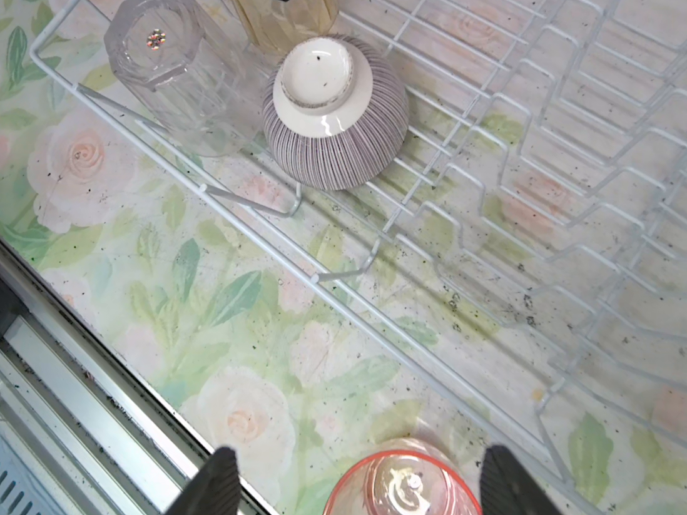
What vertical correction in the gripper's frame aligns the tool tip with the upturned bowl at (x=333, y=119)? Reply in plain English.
The up/down offset of the upturned bowl at (x=333, y=119) from the tool axis, in gripper coordinates, is 0.9 inches up.
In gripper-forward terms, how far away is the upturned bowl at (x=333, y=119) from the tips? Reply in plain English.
The remaining forward travel before the fingers are even with the upturned bowl at (x=333, y=119) is 8.4 inches.
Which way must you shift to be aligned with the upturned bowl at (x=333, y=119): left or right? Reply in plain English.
To grasp the upturned bowl at (x=333, y=119), the jaws have to slide left.
